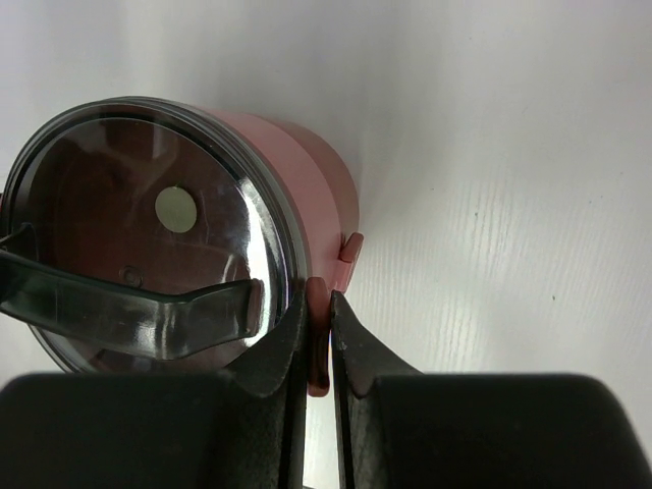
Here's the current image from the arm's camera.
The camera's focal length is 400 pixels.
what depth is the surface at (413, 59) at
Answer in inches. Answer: The z-distance from the camera to the surface at (413, 59) is 11.1 in.
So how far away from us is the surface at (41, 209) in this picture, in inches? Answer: The surface at (41, 209) lies at roughly 6.5 in from the camera.
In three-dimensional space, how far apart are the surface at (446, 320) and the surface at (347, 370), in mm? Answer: The direct distance between the surface at (446, 320) and the surface at (347, 370) works out to 265 mm.
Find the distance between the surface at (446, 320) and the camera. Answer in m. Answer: In camera coordinates, the surface at (446, 320) has a depth of 0.325 m.
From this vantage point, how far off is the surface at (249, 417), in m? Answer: The surface at (249, 417) sits 0.044 m from the camera.
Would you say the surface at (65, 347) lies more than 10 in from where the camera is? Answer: No.
